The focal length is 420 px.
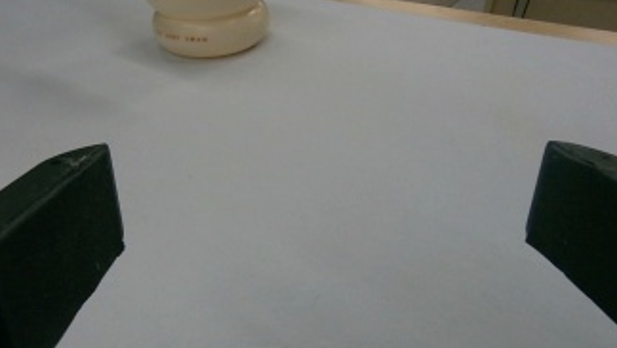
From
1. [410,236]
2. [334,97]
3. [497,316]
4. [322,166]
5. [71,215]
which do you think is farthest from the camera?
[334,97]

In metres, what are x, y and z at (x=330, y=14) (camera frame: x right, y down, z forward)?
(0.022, -0.166, 0.427)

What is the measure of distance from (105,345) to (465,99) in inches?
9.81

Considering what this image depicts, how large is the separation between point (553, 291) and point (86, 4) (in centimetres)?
53.5

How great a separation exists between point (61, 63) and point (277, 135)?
22.6 cm

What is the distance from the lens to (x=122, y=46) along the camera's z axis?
371 millimetres

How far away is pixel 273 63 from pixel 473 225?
0.683 feet

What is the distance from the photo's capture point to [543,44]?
1.138 feet

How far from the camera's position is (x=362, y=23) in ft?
1.315

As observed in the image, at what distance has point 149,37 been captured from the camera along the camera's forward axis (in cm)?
38.7

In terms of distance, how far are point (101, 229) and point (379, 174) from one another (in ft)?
0.527

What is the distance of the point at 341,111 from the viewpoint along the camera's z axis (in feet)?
0.896

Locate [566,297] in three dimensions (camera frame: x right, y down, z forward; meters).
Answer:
(0.098, 0.047, 0.161)

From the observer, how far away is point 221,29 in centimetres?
32.6

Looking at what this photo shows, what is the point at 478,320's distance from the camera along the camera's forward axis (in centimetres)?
15.4

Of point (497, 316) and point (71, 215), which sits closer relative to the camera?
point (71, 215)

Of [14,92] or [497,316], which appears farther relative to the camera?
[14,92]

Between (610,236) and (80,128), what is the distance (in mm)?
279

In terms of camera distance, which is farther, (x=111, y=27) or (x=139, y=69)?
(x=111, y=27)

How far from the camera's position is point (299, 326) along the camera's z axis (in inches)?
6.07

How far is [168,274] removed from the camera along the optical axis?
0.173m

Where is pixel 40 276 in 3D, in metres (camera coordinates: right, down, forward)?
(-0.042, 0.016, 0.064)

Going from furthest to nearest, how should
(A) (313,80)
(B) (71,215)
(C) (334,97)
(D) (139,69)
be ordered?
(D) (139,69), (A) (313,80), (C) (334,97), (B) (71,215)
